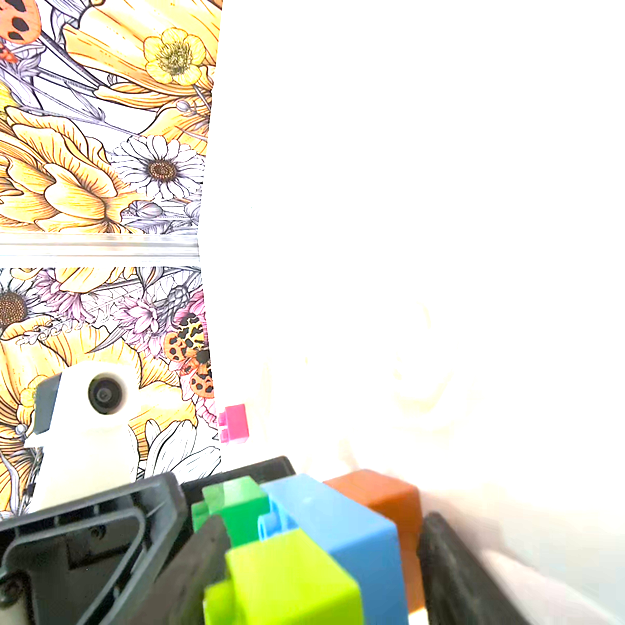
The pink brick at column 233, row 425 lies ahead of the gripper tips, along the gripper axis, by 199 millimeters.
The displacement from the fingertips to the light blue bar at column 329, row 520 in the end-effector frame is 1 millimeter to the right, 4 millimeters up and 1 millimeter back.
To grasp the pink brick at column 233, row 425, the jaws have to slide left.
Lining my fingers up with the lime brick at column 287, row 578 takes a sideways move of 8 millimeters to the left.
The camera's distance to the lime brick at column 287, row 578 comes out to 70 millimeters.
